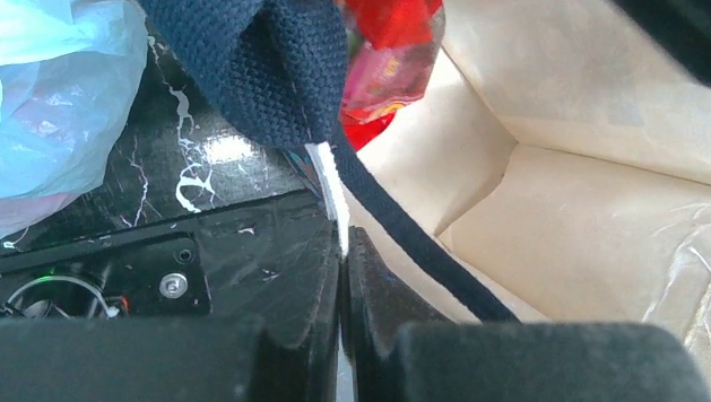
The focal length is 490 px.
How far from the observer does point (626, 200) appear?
0.316m

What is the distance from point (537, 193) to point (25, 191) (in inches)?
13.29

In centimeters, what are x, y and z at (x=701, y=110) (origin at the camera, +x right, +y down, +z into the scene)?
(18.6, -4.9, 26.0)

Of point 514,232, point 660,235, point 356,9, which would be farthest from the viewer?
point 514,232

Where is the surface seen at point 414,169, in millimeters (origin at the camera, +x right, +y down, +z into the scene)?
(49, -26, 409)

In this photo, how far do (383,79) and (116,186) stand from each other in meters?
0.214

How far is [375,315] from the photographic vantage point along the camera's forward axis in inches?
3.14

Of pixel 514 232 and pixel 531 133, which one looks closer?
pixel 514 232

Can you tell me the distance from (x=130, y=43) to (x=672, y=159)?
0.309 m

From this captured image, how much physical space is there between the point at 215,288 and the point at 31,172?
0.210 meters

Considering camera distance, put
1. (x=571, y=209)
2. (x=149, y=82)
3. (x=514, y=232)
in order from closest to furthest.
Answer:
(x=149, y=82) → (x=571, y=209) → (x=514, y=232)

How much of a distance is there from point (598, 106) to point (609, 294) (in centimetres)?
12.4

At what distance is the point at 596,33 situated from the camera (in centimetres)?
28.4

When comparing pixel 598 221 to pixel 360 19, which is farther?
pixel 598 221

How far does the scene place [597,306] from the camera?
0.943ft

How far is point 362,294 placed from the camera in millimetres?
91

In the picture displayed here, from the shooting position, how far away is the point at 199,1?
0.078 meters

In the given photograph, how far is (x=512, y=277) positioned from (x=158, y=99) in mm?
275

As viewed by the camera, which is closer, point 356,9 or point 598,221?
point 356,9

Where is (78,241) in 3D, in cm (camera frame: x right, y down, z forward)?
(-19.3, 2.8, 33.7)

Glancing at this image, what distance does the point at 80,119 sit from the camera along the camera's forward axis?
20.6 centimetres

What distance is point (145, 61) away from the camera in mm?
238

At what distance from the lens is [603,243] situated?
309 mm
